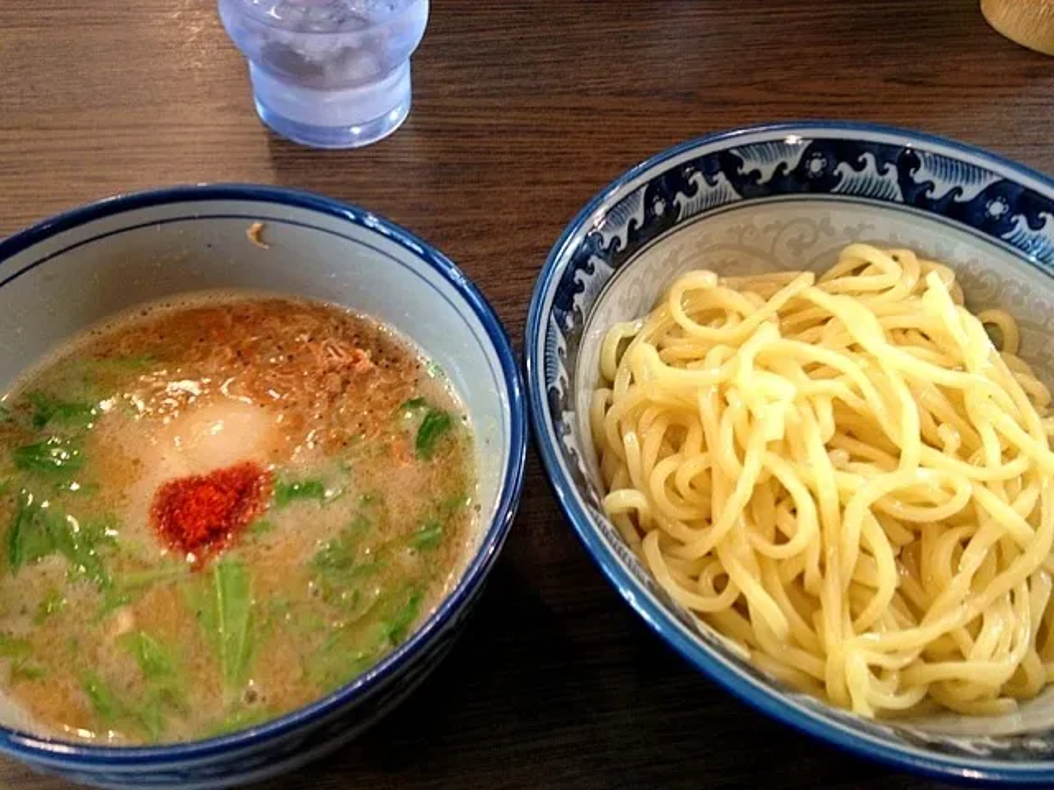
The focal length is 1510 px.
Between the soft boiled egg @ <193, 448> and the green leafy vegetable @ <229, 621>, what's the distance (mm)?
Looks like 61 millimetres.
Is the camera more than 870 millimetres away from the soft boiled egg?
no
The green leafy vegetable @ <229, 621> is it farther from camera than pixel <720, 343>?
no
